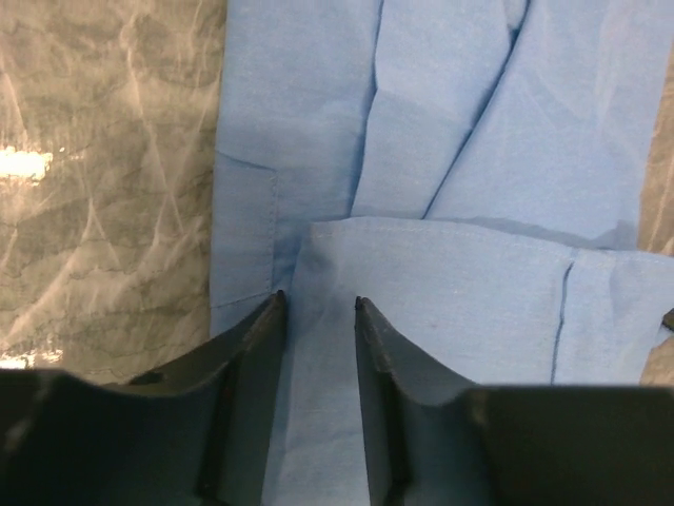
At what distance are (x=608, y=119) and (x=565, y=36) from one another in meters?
0.058

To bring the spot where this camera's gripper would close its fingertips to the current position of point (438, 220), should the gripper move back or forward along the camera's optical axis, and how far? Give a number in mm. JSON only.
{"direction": "forward", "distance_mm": 27}

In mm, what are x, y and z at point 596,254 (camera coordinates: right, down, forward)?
(134, -1, 210)

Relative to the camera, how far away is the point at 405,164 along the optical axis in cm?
16.9

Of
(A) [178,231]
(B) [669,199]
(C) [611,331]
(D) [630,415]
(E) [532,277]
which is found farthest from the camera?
(B) [669,199]

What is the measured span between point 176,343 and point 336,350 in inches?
2.30

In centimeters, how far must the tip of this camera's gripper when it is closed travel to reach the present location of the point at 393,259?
3.7

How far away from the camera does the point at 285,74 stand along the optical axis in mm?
146

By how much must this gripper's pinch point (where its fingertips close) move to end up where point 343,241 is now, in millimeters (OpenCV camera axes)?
(9, -23, 7)

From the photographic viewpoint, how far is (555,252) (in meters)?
0.200

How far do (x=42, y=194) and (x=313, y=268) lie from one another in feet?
0.290

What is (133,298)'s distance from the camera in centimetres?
13.7

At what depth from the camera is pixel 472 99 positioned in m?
0.180

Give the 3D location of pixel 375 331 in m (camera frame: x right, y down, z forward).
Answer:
(0.010, 0.020, 0.107)

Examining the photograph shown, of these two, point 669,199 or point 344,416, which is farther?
point 669,199

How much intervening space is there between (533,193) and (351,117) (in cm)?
10.2

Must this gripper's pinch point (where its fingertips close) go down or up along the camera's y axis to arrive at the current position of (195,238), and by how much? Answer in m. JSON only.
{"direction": "up", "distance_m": 0.024}

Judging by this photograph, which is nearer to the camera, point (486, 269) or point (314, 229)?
point (314, 229)

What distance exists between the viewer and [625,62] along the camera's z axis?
23.2 centimetres

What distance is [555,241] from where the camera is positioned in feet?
0.682

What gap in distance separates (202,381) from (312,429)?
95 mm

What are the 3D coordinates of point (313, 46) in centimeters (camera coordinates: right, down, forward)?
(-0.8, -7.6, 14.8)

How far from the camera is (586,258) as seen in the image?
20.8 cm

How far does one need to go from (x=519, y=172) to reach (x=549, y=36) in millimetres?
66

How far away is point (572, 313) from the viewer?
21.2 cm

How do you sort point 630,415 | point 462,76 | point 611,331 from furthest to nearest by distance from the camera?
point 611,331 > point 462,76 > point 630,415

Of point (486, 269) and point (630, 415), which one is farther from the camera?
point (486, 269)
